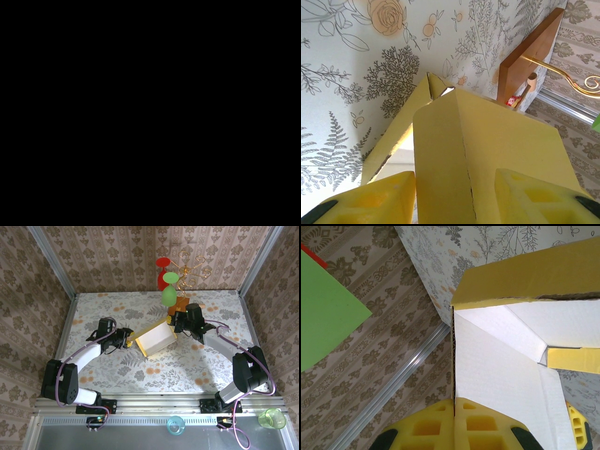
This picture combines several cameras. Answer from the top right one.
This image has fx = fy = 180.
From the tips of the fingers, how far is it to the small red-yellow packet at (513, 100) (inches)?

~15.5 in

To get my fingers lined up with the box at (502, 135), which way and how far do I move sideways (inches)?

1.4 in to the right

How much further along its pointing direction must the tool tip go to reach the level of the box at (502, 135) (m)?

~0.043 m

